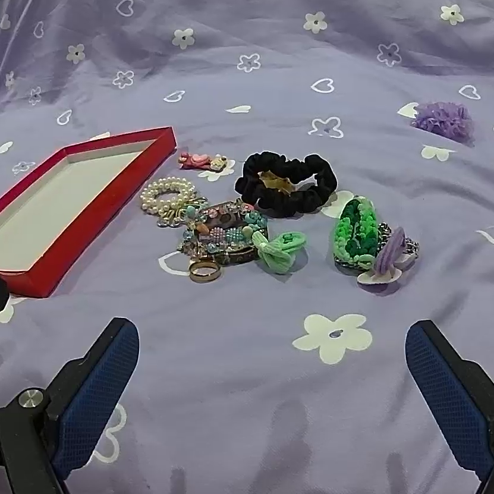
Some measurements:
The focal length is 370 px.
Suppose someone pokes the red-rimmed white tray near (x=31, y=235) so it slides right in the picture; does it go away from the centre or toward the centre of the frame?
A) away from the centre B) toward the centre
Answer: B
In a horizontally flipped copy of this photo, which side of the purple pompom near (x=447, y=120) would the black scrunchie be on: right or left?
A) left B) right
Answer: B
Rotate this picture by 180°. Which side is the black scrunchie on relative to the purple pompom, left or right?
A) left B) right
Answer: B
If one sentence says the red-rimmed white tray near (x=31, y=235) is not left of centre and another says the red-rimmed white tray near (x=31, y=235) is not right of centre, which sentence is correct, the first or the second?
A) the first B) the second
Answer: B
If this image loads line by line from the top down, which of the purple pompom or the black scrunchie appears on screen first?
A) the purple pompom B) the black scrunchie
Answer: A
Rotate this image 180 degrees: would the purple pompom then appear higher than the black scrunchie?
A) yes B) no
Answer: B
